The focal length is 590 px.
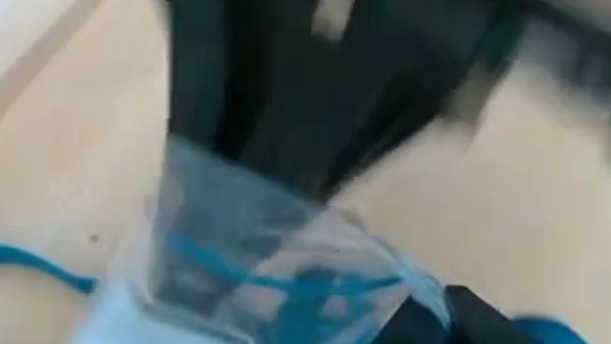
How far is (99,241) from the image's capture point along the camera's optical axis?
220 millimetres

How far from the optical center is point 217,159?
117 mm

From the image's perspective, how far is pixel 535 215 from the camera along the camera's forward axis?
210 mm

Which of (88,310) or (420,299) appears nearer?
(420,299)

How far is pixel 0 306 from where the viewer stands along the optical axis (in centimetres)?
21.1

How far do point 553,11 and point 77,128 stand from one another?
19.7 cm

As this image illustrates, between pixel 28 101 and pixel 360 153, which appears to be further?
pixel 28 101

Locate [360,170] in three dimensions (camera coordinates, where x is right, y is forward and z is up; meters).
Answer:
(0.012, 0.123, 0.000)

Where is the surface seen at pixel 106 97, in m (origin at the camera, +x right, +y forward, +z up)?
(-0.080, 0.252, 0.030)

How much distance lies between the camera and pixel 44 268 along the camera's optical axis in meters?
0.216

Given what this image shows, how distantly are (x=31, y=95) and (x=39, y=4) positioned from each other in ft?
0.165

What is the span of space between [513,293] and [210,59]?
5.39 inches

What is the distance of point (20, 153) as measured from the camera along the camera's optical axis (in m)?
0.241

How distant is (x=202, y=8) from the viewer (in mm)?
111

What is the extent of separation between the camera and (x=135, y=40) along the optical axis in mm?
266

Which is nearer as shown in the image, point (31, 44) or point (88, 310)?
point (88, 310)

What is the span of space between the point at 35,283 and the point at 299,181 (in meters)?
0.143

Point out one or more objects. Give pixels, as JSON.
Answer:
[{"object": "clear plastic bag", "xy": [253, 315]}]
